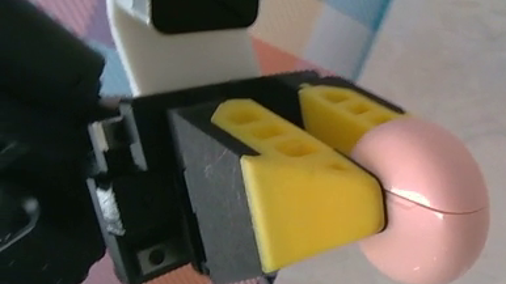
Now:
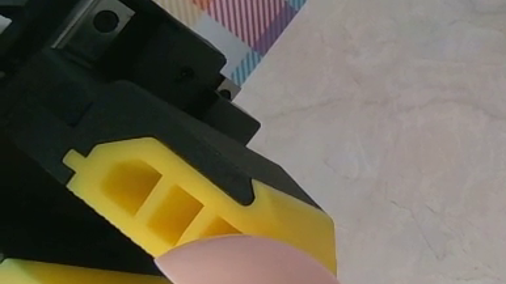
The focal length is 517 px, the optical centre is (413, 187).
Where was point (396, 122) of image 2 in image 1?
hidden
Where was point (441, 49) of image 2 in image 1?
[466, 85]
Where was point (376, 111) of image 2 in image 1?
hidden
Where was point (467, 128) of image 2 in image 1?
[498, 160]
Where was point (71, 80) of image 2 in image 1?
moved
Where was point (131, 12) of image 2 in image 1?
moved
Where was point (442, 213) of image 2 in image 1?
[486, 255]
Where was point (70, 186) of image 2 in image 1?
moved
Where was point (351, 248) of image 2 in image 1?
out of view
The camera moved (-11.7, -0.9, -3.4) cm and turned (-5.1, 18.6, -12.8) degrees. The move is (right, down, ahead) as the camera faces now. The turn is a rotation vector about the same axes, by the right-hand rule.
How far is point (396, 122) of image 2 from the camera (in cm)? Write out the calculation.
Match in image 1: hidden, so can't triangulate
Estimated depth ≈ 54.2 cm
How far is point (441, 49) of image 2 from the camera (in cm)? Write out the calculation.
Match in image 1: (466, 85)
Lens distortion: small
Corrected for the turn = (466, 85) rotated by (5.1, -18.6, 12.8) degrees = (324, 30)
Shift in x = 324 − 441 = -117 px
Pixels from centre = 324 − 413 = -89 px
Depth = (focal length × move right − pixels from centre × move ahead) ÷ shift = (517 × (-11.7) − (-89) × (-3.4)) ÷ (-117) = (-6048.9 − 302.6) ÷ (-117) = -6351.5 ÷ (-117) = 54.3 cm
